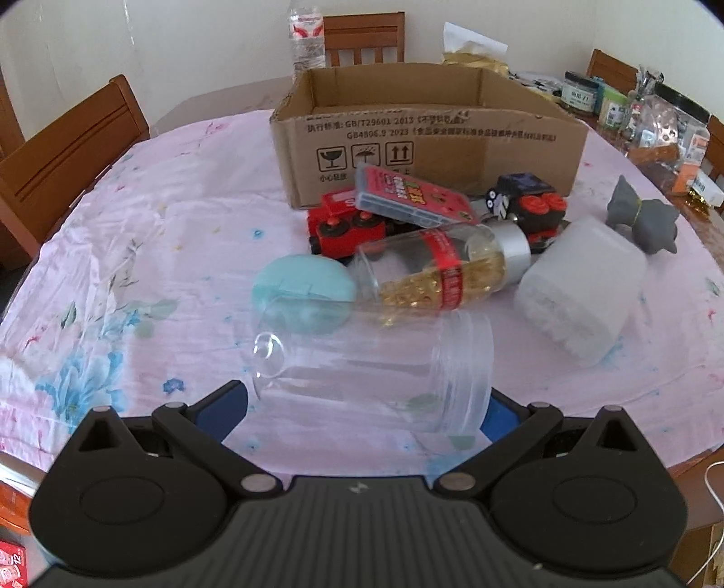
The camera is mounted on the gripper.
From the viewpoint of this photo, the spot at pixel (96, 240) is 0.256m away.
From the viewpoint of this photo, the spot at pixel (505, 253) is 0.164m away.
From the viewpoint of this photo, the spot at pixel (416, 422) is 0.127m away.
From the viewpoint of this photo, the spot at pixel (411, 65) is 0.362m away.
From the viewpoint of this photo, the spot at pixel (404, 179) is 0.224m away.
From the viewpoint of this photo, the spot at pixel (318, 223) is 0.206m away.
